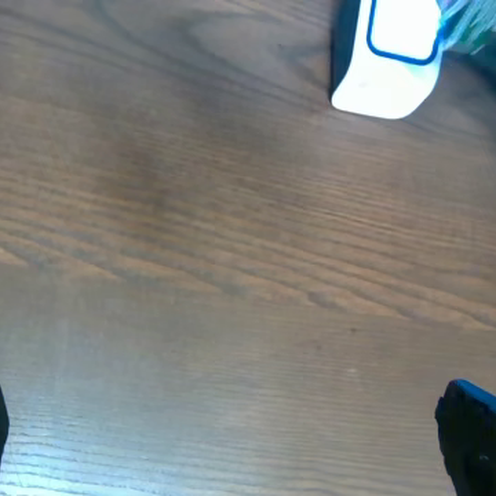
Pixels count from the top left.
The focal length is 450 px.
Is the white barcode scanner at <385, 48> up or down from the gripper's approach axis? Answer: up
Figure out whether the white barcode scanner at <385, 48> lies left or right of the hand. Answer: right
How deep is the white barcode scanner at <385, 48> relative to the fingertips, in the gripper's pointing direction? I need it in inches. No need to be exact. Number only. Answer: 15
